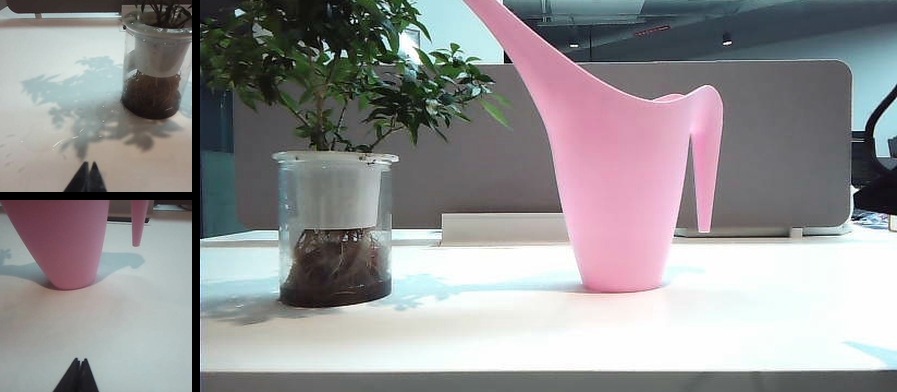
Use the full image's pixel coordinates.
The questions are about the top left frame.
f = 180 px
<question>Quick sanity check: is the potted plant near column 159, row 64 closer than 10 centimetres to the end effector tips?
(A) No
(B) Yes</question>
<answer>(A) No</answer>
